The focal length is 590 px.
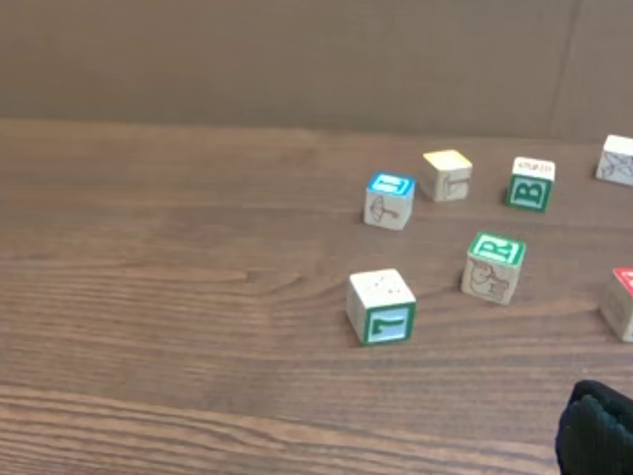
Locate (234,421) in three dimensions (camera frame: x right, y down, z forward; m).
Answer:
(-0.043, 0.093, 0.305)

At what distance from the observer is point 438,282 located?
40.9 centimetres

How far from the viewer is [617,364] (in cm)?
35.3

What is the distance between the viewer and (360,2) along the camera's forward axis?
0.573 meters

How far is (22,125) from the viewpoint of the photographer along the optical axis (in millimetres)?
626

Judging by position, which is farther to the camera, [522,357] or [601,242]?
[601,242]

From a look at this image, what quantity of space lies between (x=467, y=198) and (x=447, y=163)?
3.6 centimetres

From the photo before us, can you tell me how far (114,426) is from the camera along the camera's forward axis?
0.296 m

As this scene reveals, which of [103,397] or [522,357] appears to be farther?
[522,357]

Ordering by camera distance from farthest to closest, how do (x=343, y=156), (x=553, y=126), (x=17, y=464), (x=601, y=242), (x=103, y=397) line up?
(x=553, y=126), (x=343, y=156), (x=601, y=242), (x=103, y=397), (x=17, y=464)

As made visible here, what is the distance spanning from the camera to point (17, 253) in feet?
1.373

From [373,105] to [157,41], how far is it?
0.802 ft

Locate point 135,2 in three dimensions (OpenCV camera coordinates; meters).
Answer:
(-0.193, -0.251, 0.604)

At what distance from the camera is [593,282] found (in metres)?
0.416

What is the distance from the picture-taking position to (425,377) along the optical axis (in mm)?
337

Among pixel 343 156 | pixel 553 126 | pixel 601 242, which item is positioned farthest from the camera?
pixel 553 126

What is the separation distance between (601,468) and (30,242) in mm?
428

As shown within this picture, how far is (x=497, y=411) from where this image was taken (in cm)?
32.1

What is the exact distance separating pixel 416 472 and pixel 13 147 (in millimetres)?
500

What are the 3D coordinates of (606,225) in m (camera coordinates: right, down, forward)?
(0.218, -0.010, 0.477)

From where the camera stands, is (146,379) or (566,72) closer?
(146,379)

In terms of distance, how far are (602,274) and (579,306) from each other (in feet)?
0.145

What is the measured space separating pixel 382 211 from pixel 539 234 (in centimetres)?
11.7
